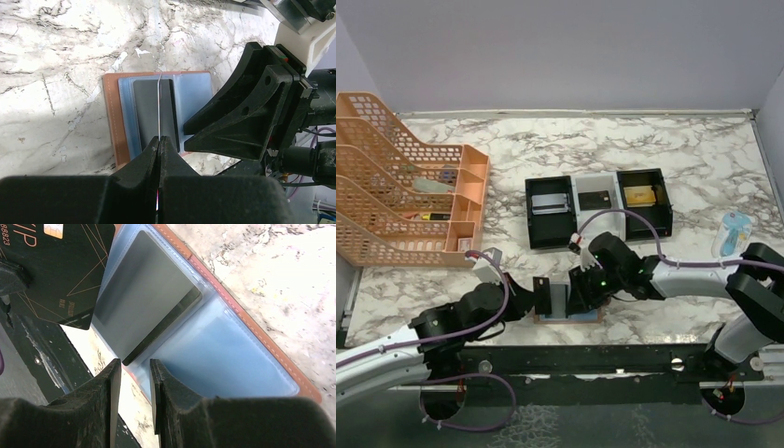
the grey card at (146, 303) approach depth from the fingertips: 2.3 cm
the black card at (62, 270) approach depth from the fingertips: 2.0 cm
range to the card holder at (253, 324) from gripper tips: 8.1 cm
the sleeve at (226, 359) horizontal side vs hand: right
